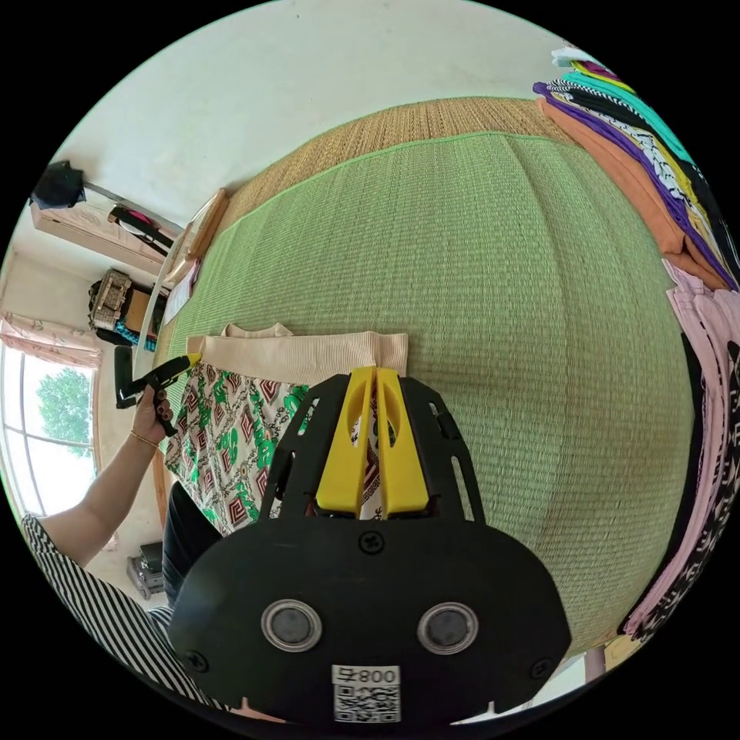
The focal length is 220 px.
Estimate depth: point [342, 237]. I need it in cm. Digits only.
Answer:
26.8
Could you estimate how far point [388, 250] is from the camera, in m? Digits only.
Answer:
0.230
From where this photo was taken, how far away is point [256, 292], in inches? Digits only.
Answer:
13.3
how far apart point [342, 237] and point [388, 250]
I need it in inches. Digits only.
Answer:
3.4
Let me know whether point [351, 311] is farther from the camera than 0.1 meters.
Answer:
Yes
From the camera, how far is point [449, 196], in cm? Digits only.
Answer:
20.6
